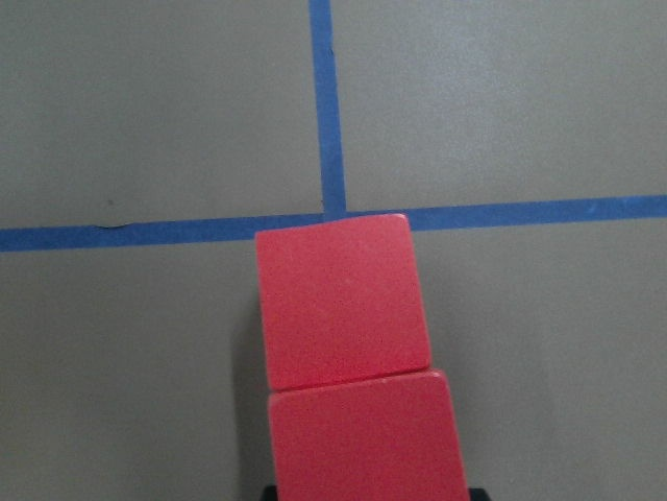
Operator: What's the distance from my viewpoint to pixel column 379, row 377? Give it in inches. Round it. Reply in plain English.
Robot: In this image, the depth of pixel column 379, row 377 is roughly 6 in.
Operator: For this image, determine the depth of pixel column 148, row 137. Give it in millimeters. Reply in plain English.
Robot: Pixel column 148, row 137 is at a depth of 216 mm.
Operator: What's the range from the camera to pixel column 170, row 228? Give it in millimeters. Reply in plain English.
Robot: From where the picture was taken, pixel column 170, row 228 is about 208 mm away.
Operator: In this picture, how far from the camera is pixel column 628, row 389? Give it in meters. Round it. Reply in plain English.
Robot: Pixel column 628, row 389 sits 0.19 m from the camera.
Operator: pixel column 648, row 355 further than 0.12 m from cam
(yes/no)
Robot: Yes
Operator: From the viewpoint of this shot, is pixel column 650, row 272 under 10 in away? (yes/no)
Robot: Yes
